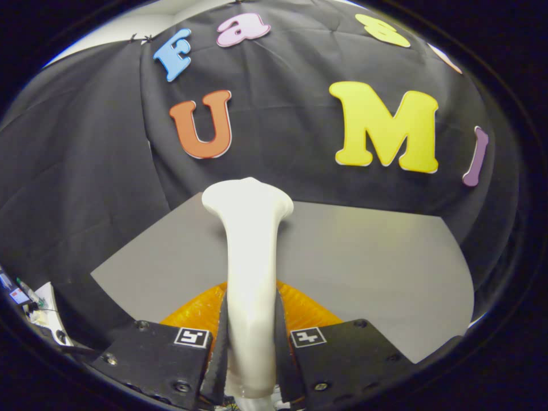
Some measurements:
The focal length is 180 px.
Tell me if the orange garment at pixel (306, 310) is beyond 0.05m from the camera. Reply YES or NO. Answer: YES
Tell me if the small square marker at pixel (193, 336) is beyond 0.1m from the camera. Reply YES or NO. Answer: NO
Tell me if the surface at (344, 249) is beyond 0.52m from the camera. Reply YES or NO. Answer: NO
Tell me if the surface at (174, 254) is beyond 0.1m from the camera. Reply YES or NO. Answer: YES
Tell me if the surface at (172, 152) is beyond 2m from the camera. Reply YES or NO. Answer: NO
